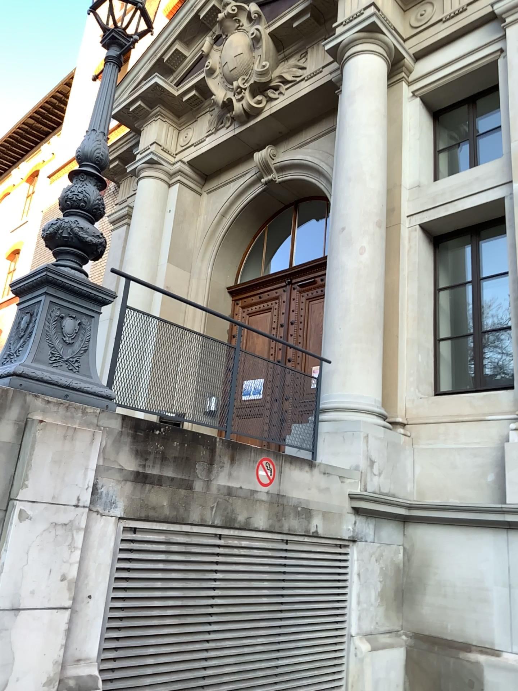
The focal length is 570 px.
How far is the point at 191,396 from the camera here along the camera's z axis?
4195 millimetres

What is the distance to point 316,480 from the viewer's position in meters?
4.36

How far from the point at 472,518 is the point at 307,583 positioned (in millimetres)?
1530

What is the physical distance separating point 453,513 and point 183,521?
2502 mm

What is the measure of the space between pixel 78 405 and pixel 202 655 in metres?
1.70

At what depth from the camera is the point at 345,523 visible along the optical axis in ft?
15.0

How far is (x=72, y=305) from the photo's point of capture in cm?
336

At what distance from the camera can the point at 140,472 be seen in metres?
3.24

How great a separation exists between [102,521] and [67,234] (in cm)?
172

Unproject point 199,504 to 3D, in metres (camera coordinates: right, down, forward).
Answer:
(-0.36, 1.03, 3.55)

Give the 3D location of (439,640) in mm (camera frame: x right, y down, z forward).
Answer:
(1457, 2417, 4598)

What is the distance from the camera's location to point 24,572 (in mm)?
2613

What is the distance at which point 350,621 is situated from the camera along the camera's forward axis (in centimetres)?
445

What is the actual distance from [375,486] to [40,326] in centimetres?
314

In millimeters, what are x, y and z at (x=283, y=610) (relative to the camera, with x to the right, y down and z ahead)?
(174, 1875, 3957)

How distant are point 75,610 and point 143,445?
0.89m

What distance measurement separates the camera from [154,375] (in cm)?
392

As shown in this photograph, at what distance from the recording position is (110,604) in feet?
9.82
